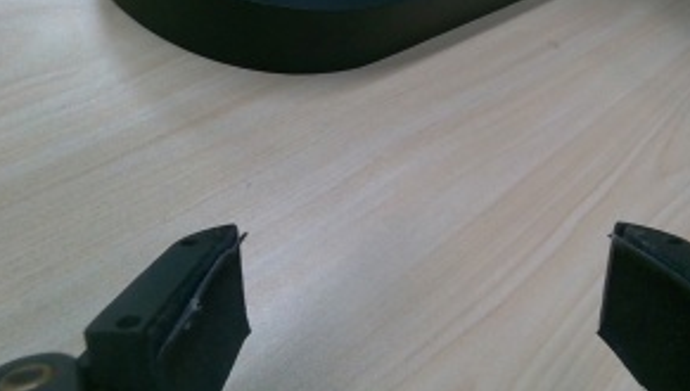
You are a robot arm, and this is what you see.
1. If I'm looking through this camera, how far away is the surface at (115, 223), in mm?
152
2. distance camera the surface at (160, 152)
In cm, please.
16.9
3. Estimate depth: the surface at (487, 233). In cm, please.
17.9
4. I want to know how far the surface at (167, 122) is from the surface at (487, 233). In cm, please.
11.5
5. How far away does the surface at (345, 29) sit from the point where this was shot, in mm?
189
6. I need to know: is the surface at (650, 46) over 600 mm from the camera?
No.
